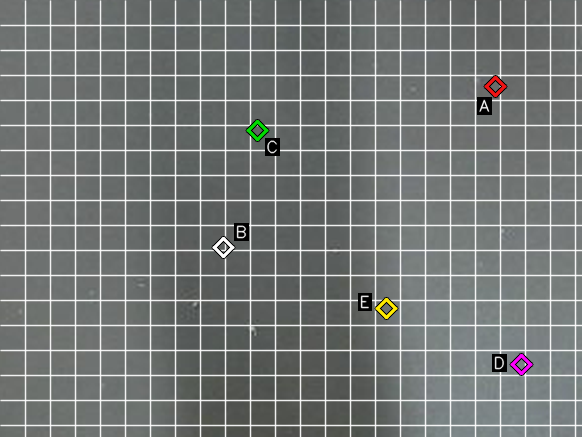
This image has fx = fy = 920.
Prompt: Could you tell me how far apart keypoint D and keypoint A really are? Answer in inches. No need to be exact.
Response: 5 inches

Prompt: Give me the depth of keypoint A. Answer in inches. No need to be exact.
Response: 15 inches

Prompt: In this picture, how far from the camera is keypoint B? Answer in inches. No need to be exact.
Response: 16 inches

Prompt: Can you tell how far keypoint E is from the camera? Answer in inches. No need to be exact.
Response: 15 inches

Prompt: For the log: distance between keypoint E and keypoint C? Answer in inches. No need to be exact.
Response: 4 inches

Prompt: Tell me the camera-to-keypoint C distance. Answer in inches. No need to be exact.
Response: 15 inches

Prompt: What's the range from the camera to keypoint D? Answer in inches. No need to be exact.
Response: 15 inches

